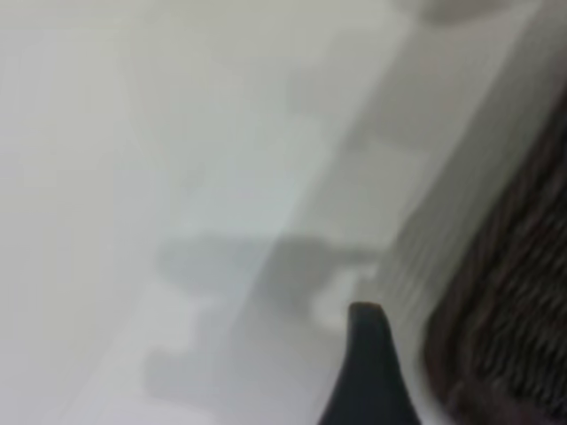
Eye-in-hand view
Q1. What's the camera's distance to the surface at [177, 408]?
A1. Roughly 305 mm.

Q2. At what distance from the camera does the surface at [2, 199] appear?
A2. Roughly 310 mm.

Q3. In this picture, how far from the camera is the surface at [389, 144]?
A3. Roughly 326 mm.

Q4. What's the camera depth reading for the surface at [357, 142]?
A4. Roughly 325 mm.

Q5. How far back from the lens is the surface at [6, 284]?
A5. Roughly 306 mm.

